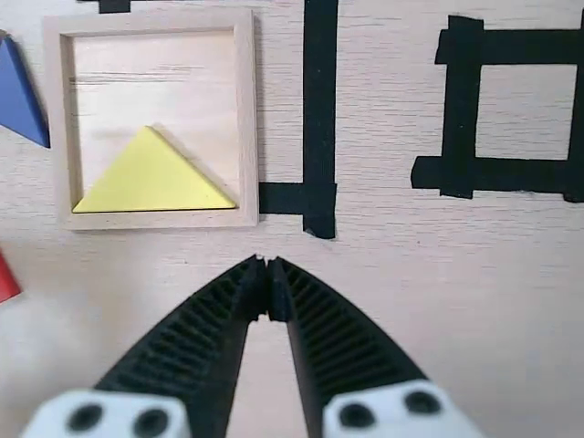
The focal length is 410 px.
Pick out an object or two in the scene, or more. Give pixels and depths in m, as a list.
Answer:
- large yellow triangle (151,179): 0.239 m
- square wooden tray (245,109): 0.235 m

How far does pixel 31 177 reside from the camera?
253 millimetres

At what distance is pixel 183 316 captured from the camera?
0.103m

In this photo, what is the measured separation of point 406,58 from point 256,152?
9.9 cm

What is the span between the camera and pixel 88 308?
0.261 m

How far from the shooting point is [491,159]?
0.237 metres

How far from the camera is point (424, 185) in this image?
24.0cm

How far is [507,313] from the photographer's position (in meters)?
0.247

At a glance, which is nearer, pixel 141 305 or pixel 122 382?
pixel 122 382

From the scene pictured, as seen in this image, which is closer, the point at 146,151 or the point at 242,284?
the point at 242,284

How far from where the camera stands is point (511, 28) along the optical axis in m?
0.227

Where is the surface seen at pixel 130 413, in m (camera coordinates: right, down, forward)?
(-0.028, 0.036, 0.074)

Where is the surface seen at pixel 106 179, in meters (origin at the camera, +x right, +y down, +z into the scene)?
(-0.104, -0.019, 0.240)

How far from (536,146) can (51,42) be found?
28.2 centimetres

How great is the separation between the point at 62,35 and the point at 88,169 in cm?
7.7

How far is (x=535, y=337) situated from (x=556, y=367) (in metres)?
0.024

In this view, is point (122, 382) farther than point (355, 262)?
No

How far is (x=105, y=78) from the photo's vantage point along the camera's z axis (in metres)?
0.241
